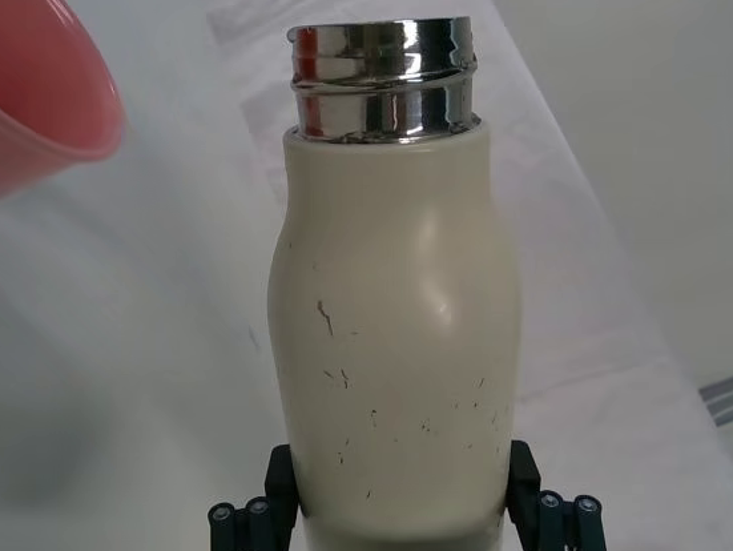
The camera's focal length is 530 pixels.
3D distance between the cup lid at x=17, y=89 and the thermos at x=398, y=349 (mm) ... 137
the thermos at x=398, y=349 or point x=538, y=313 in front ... thermos at x=398, y=349
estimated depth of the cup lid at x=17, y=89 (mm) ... 158
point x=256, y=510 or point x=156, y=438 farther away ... point x=156, y=438
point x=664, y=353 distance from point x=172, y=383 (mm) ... 454
